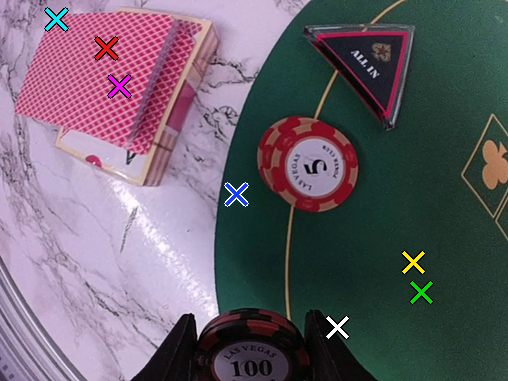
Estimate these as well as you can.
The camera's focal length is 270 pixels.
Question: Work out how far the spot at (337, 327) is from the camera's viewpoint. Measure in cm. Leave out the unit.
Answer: 13.5

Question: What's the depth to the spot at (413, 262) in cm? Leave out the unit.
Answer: 13.2

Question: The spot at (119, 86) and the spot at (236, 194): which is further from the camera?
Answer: spot at (236, 194)

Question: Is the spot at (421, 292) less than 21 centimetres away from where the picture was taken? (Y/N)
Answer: Y

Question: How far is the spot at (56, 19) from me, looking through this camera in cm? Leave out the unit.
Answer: 11.2

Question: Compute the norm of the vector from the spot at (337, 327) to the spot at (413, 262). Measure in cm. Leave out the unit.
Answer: 5.6

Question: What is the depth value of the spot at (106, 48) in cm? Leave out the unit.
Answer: 10.8

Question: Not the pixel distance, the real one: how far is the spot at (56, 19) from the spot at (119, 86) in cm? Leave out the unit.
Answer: 7.7

